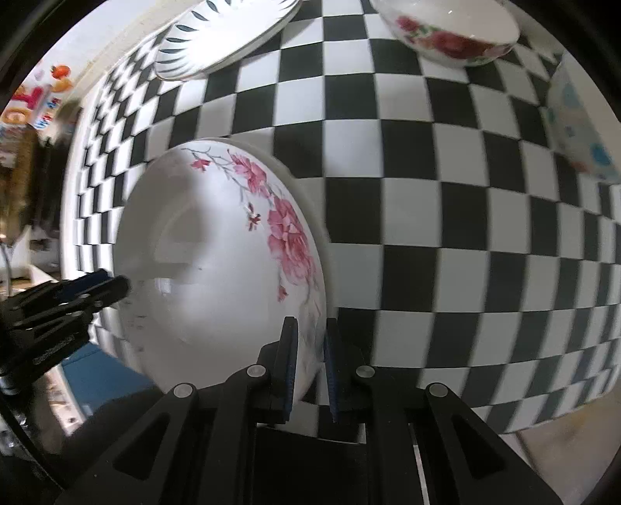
Need depth of point [183, 148] from the camera. Answer in m. Answer in JSON.
=> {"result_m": 0.131}
Need depth of point [276, 297] from the camera. Answer in m. Answer in JSON.
=> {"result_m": 0.159}
Need depth of point [245, 246] from the camera. Answer in m. Answer in JSON.
=> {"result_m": 0.164}
Need depth of point [436, 91] from the camera. Answer in m. Answer in JSON.
=> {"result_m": 0.134}
Need depth of point [302, 169] from the camera. Answer in m. Answer in JSON.
=> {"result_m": 0.170}
